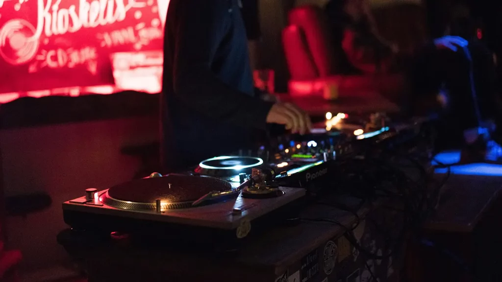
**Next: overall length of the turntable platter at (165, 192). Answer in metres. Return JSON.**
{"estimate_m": 0.30}

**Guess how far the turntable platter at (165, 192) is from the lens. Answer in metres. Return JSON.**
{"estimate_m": 1.71}

